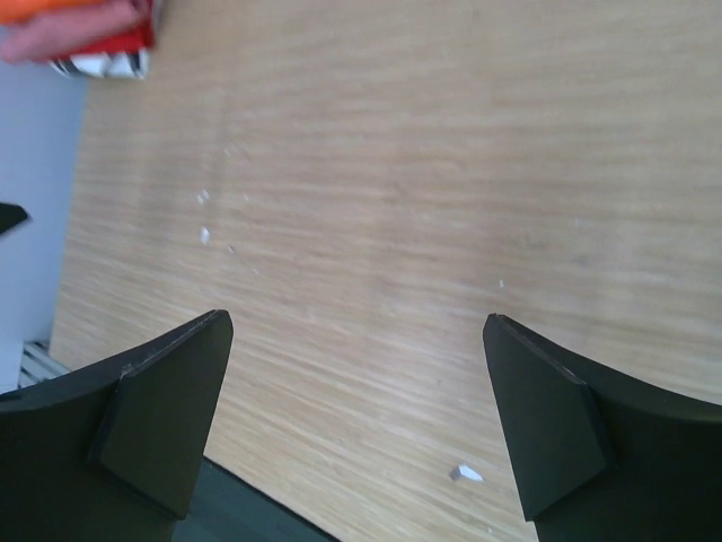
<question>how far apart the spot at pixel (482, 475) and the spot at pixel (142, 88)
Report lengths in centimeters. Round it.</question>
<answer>Close to 59 cm.</answer>
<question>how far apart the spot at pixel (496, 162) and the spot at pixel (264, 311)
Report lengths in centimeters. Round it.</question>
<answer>Close to 24 cm.</answer>
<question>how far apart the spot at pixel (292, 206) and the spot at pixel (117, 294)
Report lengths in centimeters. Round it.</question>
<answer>Close to 31 cm.</answer>
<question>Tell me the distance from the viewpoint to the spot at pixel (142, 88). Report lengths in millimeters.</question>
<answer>568 mm or so.</answer>
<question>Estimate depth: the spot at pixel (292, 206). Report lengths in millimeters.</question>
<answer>Roughly 403 mm from the viewpoint.</answer>
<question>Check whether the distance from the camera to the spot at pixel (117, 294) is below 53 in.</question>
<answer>yes</answer>
